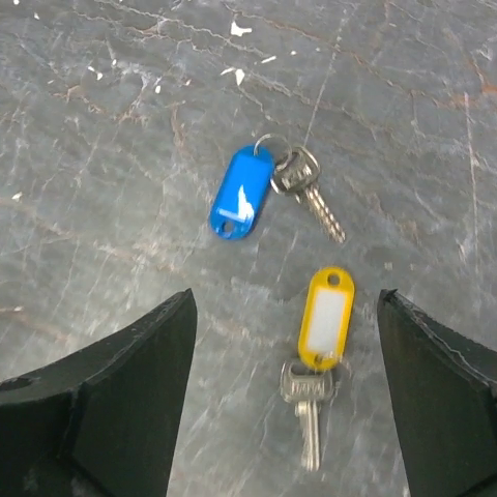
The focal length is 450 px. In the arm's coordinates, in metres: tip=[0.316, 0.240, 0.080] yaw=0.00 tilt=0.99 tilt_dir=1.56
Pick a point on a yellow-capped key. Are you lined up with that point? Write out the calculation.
Yellow-capped key: pixel (321, 331)
Where the gripper would land, going straight down: (286, 299)
Error right in the image ≈ 0.016 m
Error up in the image ≈ -0.015 m
Image right, in the arm's axes = (cos(yaw), sin(yaw)) = (cos(0.00), sin(0.00)) = (1.000, 0.000)
Image up, in the arm's axes = (-sin(yaw), cos(yaw)) = (0.000, 1.000)
Move = error right × image right + error up × image up = 0.016 × (1.000, 0.000) + (-0.015) × (0.000, 1.000) = (0.016, -0.015) m
New position = tip + move = (0.316, 0.240) + (0.016, -0.015) = (0.332, 0.225) m
Length of the move = √(0.016² + (-0.015)²) = 0.022 m
Lined up (within 0.02 m)? 0.022 ≥ 0.02, so no
